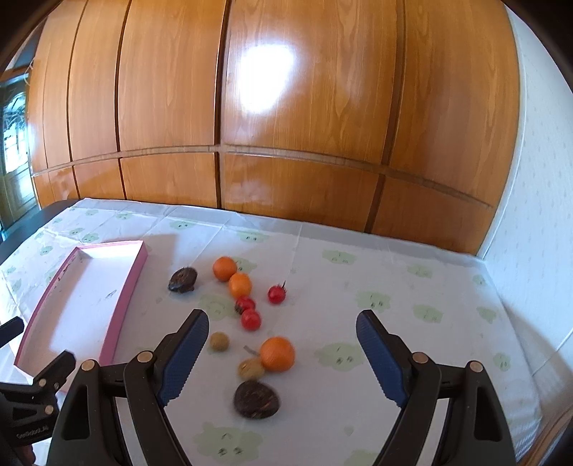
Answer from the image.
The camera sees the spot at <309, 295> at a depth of 33.7 centimeters.
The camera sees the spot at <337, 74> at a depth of 33.5 centimeters.
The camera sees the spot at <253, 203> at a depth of 54.3 centimeters.
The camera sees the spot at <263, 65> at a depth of 34.7 centimeters.
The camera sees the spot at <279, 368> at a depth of 21.4 centimeters.
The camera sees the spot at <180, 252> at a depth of 38.9 centimeters.
